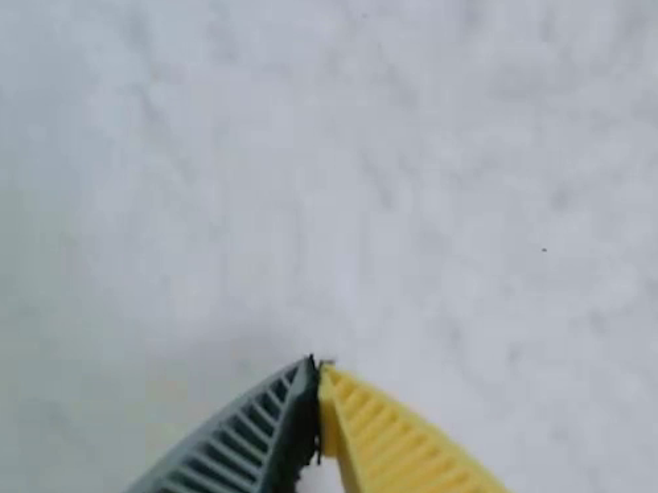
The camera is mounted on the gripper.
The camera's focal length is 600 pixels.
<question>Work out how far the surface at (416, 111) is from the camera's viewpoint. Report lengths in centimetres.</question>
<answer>Approximately 15.4 cm.</answer>
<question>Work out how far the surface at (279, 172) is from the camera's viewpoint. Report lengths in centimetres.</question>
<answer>Approximately 15.4 cm.</answer>
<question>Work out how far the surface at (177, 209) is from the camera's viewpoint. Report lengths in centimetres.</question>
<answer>Approximately 15.5 cm.</answer>
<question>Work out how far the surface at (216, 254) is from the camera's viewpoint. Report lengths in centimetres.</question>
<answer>Approximately 15.1 cm.</answer>
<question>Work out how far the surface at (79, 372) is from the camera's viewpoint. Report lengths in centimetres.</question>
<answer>Approximately 14.7 cm.</answer>
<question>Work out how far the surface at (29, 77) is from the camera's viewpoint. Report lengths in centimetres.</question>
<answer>Approximately 16.8 cm.</answer>
